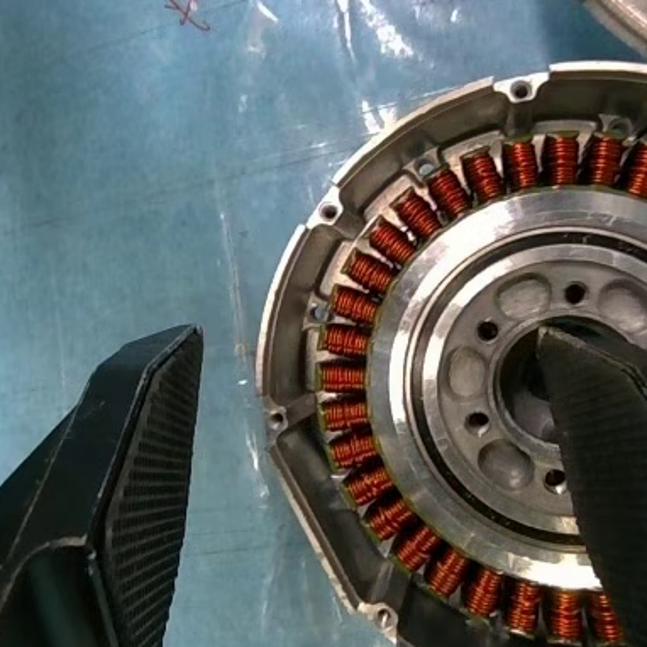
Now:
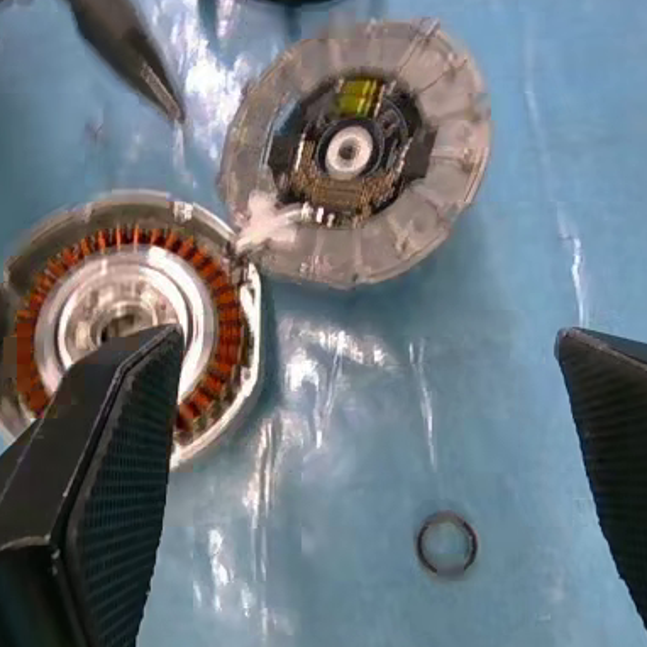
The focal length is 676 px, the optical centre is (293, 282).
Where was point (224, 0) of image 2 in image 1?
out of view
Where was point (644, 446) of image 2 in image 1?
on the gripper
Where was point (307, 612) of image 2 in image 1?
out of view
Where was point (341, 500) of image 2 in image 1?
out of view
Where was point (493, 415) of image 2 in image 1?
out of view
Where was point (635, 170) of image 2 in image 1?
out of view
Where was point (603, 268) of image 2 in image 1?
out of view
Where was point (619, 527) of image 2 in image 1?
on the gripper
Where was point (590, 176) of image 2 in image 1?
out of view
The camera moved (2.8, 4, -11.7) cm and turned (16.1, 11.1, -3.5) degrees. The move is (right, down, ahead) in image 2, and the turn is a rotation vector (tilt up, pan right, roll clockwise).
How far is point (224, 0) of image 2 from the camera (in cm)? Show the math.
In image 1: out of view, so can't triangulate
Depth ≈ 29.4 cm
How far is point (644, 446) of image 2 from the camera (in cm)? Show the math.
In image 1: it moves with the camera, so can't triangulate
Depth ≈ 7.9 cm
